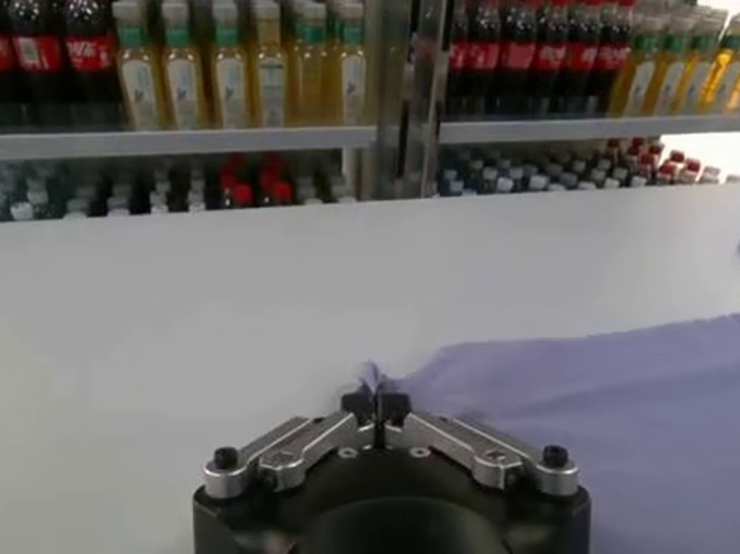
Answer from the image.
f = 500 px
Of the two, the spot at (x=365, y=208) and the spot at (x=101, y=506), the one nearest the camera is the spot at (x=101, y=506).
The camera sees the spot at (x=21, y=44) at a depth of 718 millimeters.
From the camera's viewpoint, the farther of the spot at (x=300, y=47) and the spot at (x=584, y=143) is the spot at (x=584, y=143).
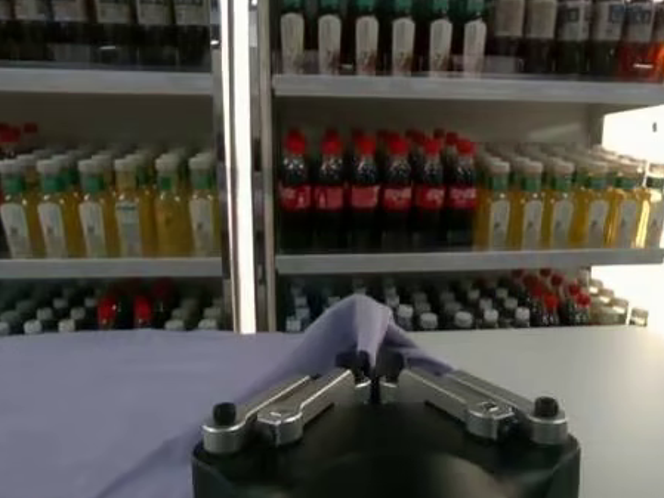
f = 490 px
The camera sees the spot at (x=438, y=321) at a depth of 1132 millimeters.
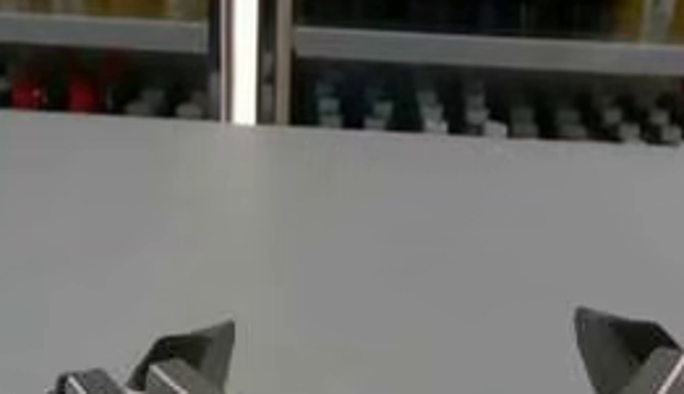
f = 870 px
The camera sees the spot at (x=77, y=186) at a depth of 520 millimeters.
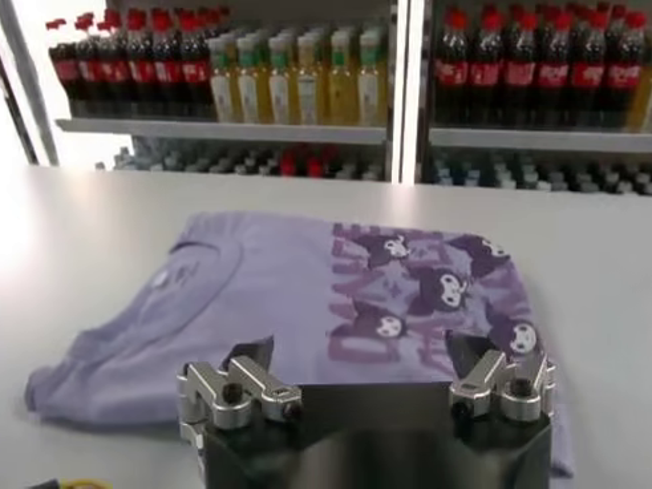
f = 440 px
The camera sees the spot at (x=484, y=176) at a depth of 1151 millimeters.
